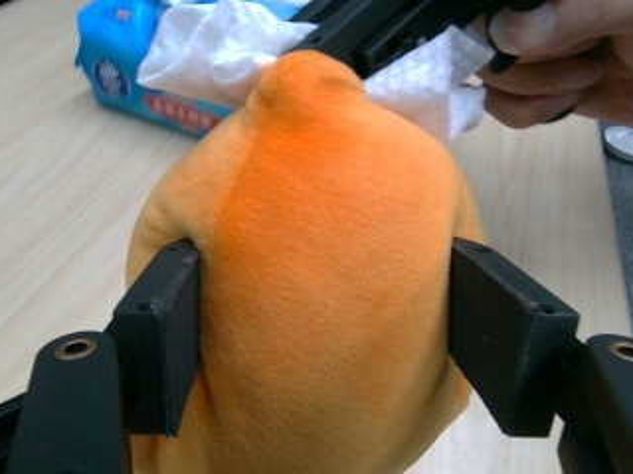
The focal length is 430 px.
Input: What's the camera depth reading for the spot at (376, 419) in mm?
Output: The spot at (376, 419) appears at a camera distance of 77 millimetres.
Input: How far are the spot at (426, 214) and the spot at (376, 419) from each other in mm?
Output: The vector from the spot at (426, 214) to the spot at (376, 419) has a length of 39 millimetres.
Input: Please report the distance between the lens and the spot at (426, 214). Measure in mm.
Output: From the look of it, the spot at (426, 214) is 84 millimetres from the camera.
